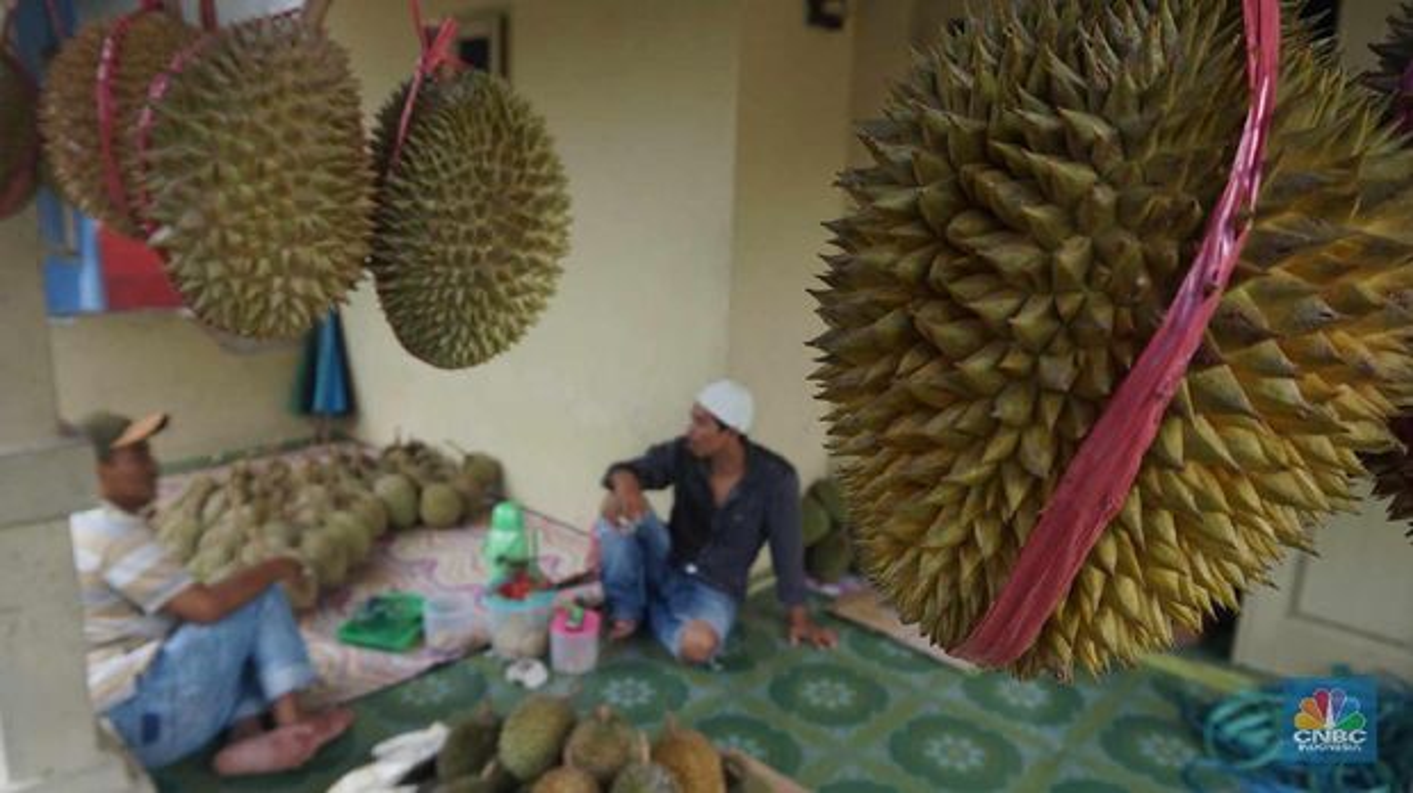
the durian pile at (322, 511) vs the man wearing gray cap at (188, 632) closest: man wearing gray cap
